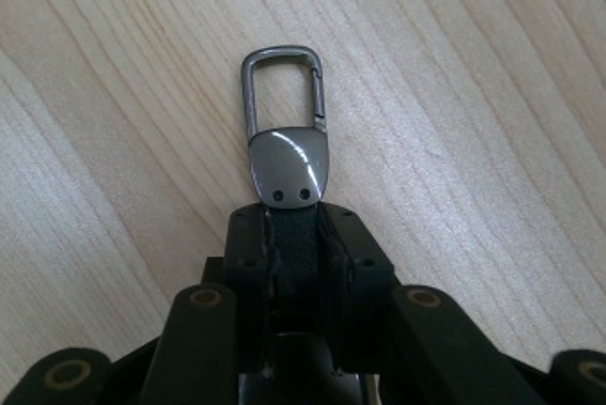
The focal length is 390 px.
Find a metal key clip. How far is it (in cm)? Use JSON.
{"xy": [287, 150], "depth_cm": 8.5}
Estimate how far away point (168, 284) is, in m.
0.11
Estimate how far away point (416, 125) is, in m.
0.11
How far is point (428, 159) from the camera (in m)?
0.11
